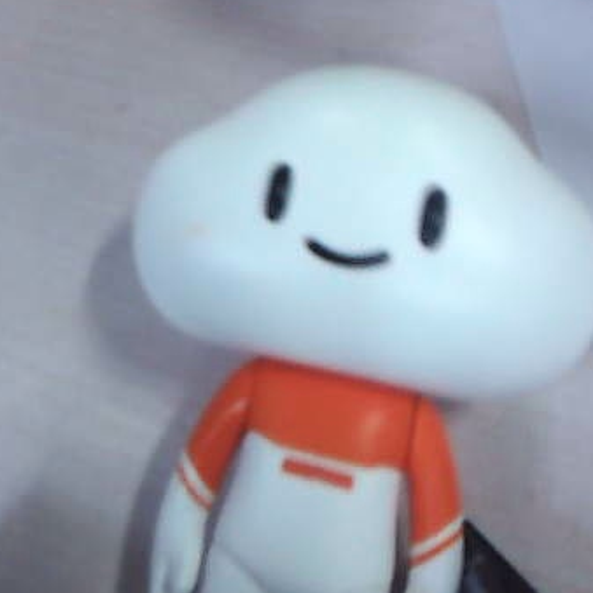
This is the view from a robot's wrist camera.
Measured against the claw, the drawn smile lies right.
In the gripper frame, the drawn smile's up/down displacement from the approach line is 0.035 m up.
The distance from the camera to the drawn smile is 0.084 m.
